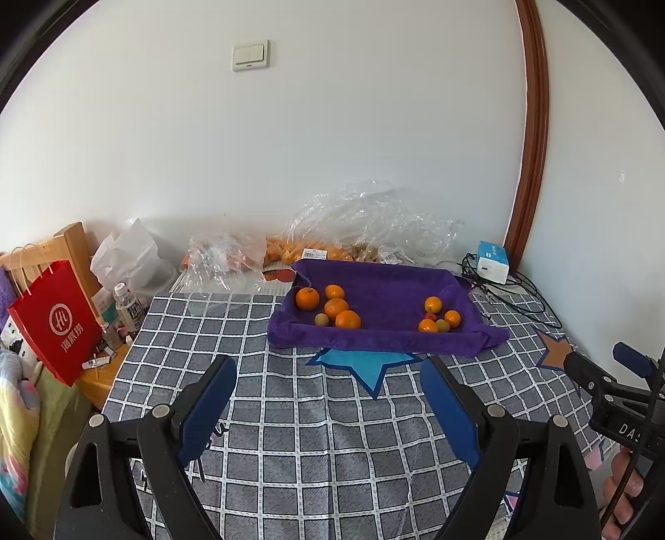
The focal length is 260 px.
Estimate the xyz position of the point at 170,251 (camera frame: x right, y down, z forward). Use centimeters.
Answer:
(-47.4, -11.0, 65.5)

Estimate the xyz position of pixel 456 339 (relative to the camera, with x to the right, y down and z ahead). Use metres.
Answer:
(0.203, 0.081, 0.364)

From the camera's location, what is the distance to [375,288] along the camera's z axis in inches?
20.17

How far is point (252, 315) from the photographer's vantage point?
43.2cm

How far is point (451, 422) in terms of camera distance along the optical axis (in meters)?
0.075

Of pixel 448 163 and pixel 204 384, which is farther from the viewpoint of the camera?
pixel 448 163

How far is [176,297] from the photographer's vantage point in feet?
1.430

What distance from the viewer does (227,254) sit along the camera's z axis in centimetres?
50.0

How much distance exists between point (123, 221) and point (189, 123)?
0.375 m

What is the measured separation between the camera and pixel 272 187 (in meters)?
0.586

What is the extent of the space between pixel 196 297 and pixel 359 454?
0.388 meters

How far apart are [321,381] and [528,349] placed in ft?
1.281

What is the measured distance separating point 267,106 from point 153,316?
51.9 cm

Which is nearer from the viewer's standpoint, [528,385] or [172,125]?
[528,385]

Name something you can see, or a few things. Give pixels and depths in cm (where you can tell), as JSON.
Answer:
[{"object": "bottle", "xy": [129, 308], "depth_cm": 44.0}, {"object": "red paper bag", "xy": [54, 324]}, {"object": "purple towel", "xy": [382, 291], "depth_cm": 50.7}]

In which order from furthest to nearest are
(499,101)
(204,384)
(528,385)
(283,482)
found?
1. (499,101)
2. (528,385)
3. (283,482)
4. (204,384)

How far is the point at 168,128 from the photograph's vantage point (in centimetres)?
46.6

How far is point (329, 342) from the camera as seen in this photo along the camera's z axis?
1.236 feet
